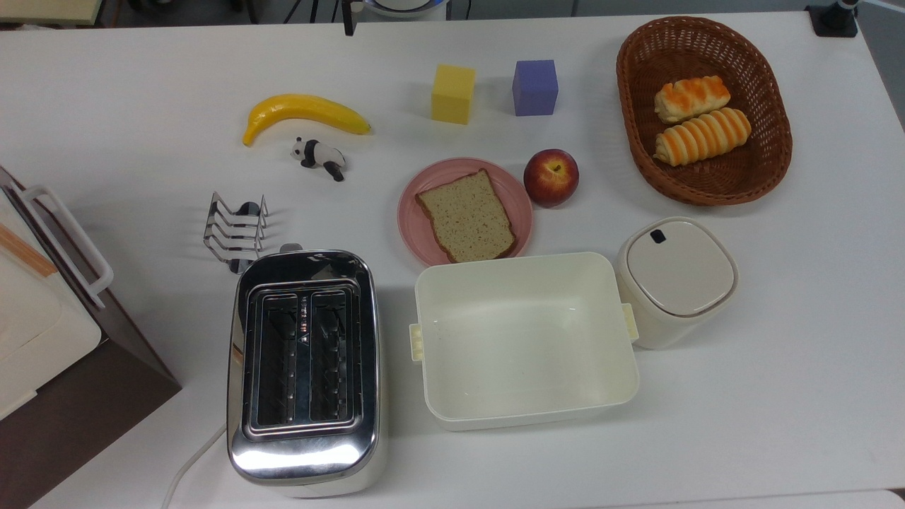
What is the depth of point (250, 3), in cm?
59.0
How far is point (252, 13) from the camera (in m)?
0.600
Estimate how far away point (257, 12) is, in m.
0.603
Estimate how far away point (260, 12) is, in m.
0.613
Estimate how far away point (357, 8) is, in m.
0.586
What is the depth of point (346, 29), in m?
0.599
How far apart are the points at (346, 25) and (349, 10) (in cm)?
1.5
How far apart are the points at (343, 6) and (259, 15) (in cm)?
9.4
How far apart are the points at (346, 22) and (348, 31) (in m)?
0.010
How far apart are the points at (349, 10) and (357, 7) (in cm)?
0.8
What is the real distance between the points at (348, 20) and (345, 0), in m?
0.022
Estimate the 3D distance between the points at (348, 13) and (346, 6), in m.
0.008
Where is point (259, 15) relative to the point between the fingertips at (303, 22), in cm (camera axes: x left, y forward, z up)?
4.2, -0.1, 0.6
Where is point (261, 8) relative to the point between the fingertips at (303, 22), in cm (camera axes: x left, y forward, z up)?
4.1, -0.1, 1.3
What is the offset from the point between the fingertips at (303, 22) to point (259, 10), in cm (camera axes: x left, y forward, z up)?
4.2, -0.3, 1.0
